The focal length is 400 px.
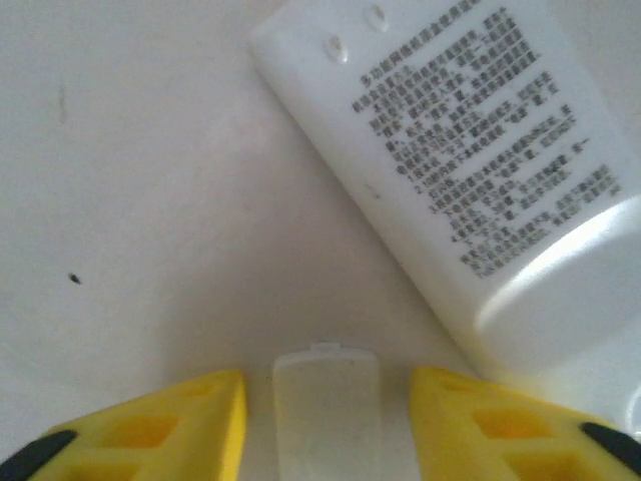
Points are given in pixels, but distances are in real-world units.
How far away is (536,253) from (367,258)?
1.33 inches

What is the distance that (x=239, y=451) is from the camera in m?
0.088

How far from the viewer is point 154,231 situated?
0.085 metres

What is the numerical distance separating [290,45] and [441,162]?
33 millimetres

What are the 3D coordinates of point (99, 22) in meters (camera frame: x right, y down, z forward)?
(-0.045, -0.044, 0.078)

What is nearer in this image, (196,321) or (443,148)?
(443,148)

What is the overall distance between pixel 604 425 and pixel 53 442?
8.8 centimetres

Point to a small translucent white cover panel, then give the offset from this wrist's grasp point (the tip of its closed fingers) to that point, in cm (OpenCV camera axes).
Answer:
(326, 426), offset (0.0, 1.0, 0.1)

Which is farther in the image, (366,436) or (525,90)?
(366,436)

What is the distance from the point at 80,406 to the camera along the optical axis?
9.0 centimetres

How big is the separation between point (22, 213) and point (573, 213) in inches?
4.33

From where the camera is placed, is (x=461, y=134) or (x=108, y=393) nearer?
(x=461, y=134)

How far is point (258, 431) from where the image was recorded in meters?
0.094

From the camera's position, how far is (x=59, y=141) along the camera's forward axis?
0.081m

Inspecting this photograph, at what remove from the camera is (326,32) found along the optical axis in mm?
66

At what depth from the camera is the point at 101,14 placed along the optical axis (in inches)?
3.08

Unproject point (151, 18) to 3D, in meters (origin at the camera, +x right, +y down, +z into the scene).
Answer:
(-0.034, -0.045, 0.079)

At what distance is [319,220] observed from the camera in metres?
0.087
